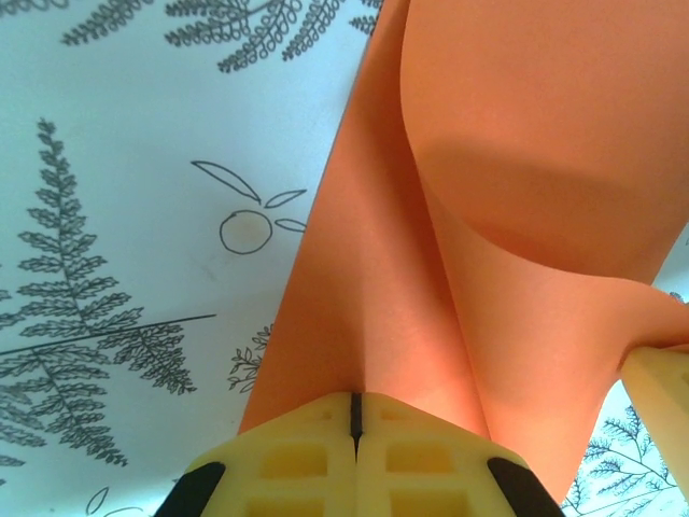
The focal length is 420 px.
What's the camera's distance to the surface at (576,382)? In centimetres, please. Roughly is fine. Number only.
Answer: 9
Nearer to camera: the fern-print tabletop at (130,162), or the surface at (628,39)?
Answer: fern-print tabletop at (130,162)
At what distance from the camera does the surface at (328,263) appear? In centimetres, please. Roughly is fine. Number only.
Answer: 8
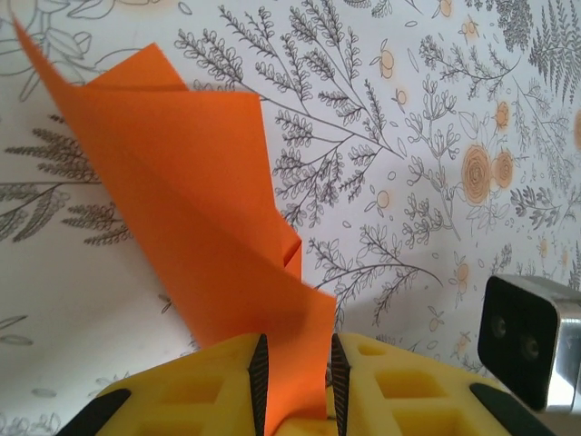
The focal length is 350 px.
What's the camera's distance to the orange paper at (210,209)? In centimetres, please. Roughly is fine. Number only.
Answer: 11
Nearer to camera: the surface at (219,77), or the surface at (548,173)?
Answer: surface at (219,77)
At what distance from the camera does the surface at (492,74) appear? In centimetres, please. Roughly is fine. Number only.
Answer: 24
